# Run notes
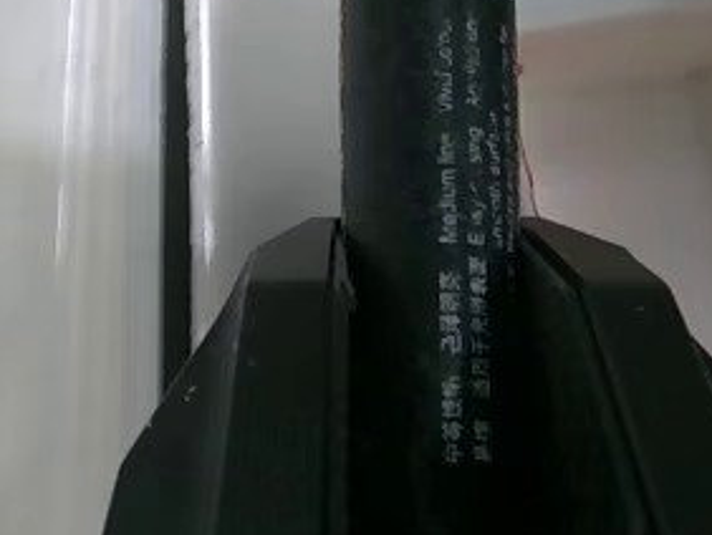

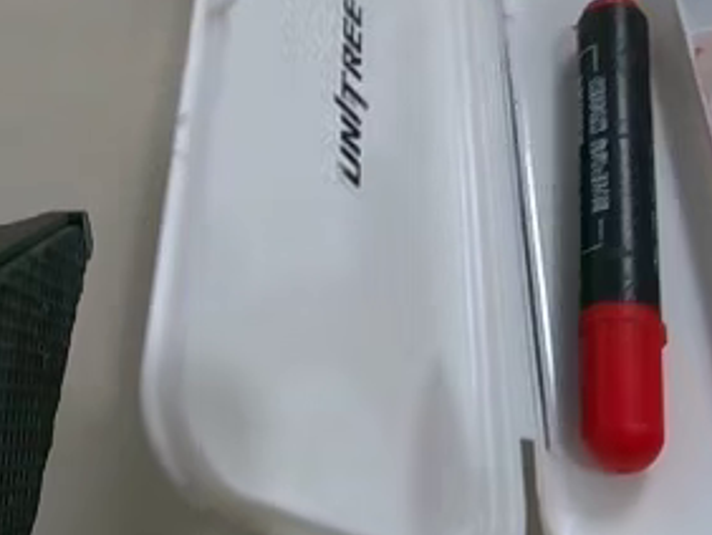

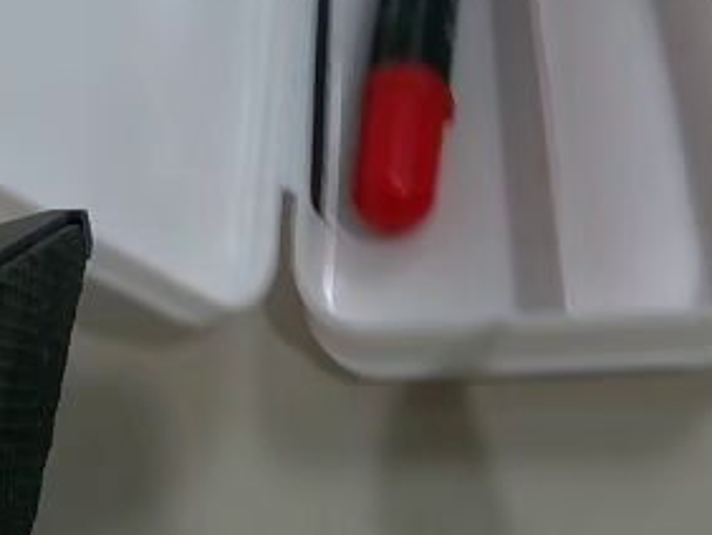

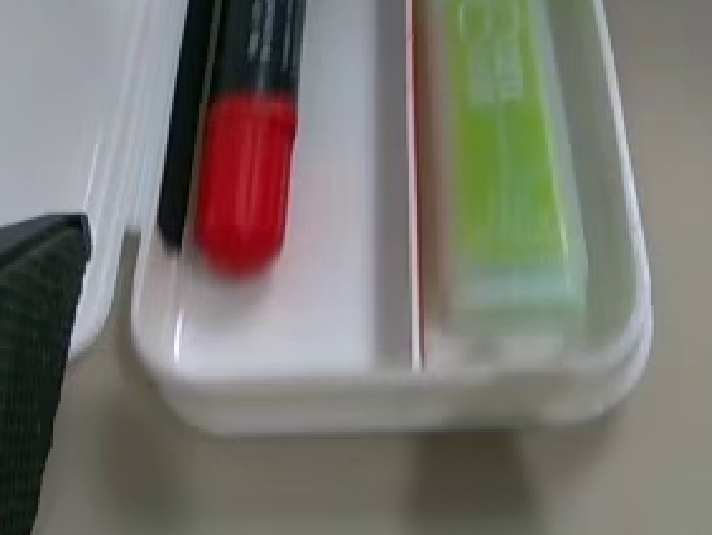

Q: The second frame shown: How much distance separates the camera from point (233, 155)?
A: 0.16 m
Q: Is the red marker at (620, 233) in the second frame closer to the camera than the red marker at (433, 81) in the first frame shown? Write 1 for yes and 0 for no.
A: 0
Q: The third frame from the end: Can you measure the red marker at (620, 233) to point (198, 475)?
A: 0.12 m
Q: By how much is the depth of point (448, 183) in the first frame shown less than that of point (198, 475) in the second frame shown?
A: 0.04 m
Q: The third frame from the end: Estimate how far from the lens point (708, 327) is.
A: 0.21 m
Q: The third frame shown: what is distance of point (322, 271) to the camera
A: 0.18 m
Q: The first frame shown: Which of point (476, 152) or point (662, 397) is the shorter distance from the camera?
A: point (662, 397)
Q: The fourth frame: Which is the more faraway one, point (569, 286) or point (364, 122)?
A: point (364, 122)
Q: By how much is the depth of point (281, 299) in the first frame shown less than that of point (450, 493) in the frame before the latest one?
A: 0.08 m
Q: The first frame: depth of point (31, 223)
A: 0.12 m
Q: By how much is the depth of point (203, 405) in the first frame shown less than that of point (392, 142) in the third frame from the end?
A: 0.13 m
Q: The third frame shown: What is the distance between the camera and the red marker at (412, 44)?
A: 0.19 m
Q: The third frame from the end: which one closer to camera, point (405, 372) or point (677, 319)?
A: point (405, 372)
